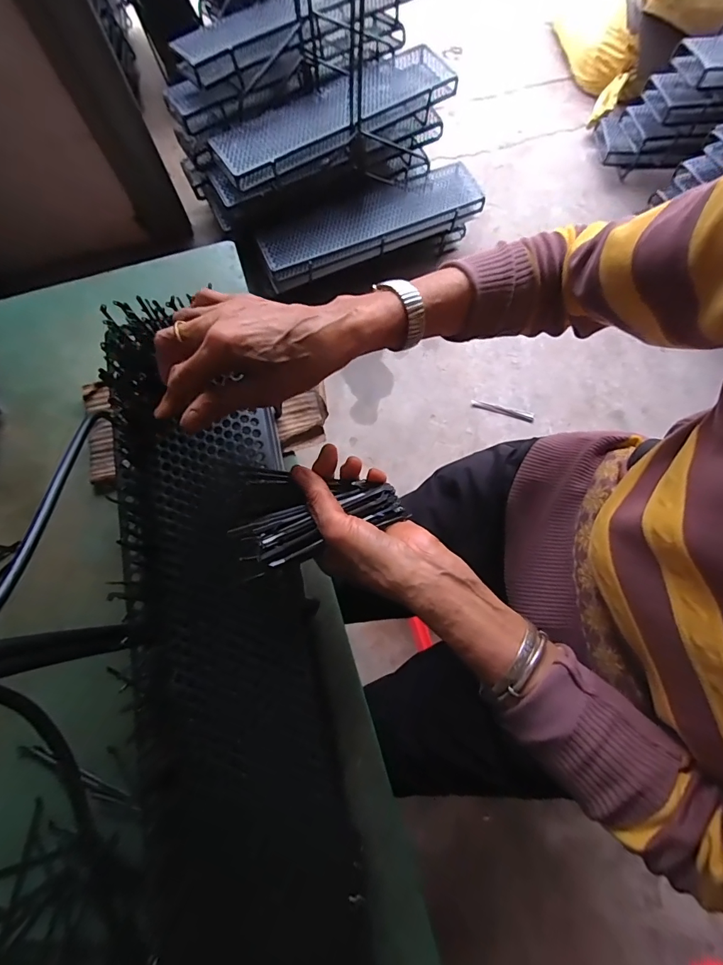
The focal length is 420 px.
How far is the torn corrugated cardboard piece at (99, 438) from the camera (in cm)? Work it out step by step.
Opposite edges: (95, 382), (104, 494)
True size: about 12.5 cm
Size in pixels = sqrt((104 - 95)^2 + (494 - 382)^2) = 112 px
Depth = focal length * true size / size in pixels = 420 * 12.5 / 112 = 46.9 cm
